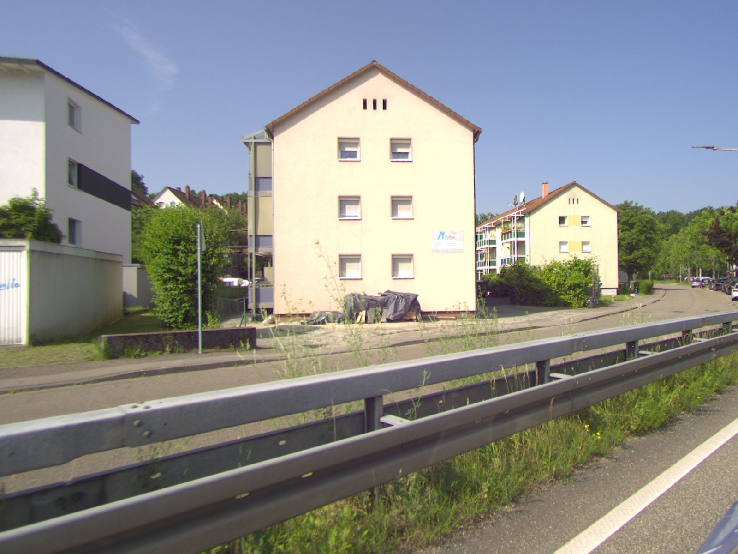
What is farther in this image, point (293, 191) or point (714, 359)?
point (293, 191)

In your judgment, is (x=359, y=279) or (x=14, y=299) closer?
(x=14, y=299)

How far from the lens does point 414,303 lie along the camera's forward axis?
19541 millimetres

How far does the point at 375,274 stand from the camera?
2103 cm

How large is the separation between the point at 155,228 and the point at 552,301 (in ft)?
79.0

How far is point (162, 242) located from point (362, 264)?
30.1ft

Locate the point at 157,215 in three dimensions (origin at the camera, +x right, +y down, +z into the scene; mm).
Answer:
(-6696, -1872, 14760)

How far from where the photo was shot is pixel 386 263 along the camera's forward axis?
21038 millimetres

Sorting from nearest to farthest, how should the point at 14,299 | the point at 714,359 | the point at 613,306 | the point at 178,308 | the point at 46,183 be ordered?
the point at 714,359, the point at 14,299, the point at 178,308, the point at 46,183, the point at 613,306

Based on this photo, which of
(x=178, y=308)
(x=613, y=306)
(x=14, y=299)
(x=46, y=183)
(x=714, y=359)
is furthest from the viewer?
(x=613, y=306)

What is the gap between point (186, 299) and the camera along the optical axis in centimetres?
1390

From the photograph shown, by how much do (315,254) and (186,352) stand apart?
10511mm

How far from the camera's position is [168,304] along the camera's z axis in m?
14.4

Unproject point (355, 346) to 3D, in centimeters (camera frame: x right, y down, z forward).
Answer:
(-34, 179, 1230)

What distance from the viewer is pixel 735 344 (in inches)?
263

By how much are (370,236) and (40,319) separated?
41.9 feet

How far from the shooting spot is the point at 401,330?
1547 cm

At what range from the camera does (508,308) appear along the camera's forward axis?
1121 inches

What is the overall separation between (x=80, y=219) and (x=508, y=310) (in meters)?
23.7

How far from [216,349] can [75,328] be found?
494 cm

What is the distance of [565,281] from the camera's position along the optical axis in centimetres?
2866

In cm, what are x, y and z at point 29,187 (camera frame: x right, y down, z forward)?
(-1480, -375, 2053)

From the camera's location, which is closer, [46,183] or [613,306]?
[46,183]
